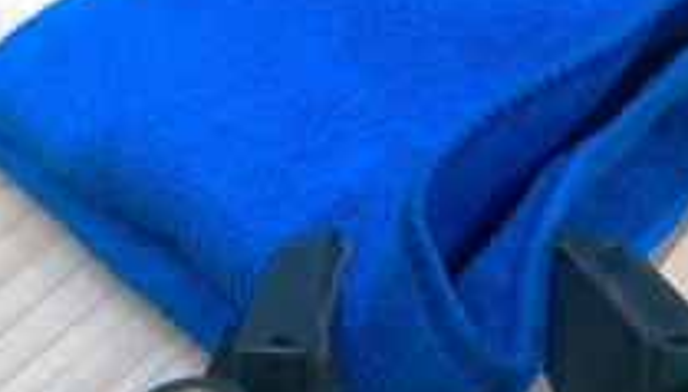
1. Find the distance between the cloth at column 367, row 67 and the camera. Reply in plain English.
Roughly 16.1 cm from the viewpoint.
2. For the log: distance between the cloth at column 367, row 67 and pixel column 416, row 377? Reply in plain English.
It's about 8.6 cm.
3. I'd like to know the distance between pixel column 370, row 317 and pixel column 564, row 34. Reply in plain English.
It's about 10.2 cm.
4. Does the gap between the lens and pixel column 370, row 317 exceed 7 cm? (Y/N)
Y
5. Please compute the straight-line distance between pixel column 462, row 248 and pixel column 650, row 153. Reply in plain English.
The distance is about 7.5 cm.
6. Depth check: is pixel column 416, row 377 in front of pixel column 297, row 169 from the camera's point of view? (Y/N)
Y
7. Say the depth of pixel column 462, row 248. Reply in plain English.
I'd say 11.5 cm.
